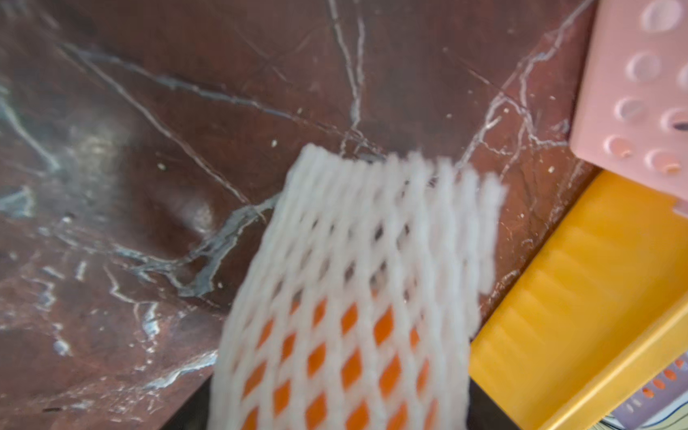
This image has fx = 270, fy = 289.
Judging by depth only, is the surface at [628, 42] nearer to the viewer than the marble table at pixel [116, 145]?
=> no
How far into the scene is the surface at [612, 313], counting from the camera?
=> Estimated at 13.8 cm.
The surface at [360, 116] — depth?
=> It's 9.2 cm away.
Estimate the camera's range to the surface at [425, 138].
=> Looks like 10.7 cm.
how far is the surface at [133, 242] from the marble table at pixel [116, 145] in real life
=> Best guess: 2.9 cm.
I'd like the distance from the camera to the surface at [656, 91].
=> It's 9.9 cm away.
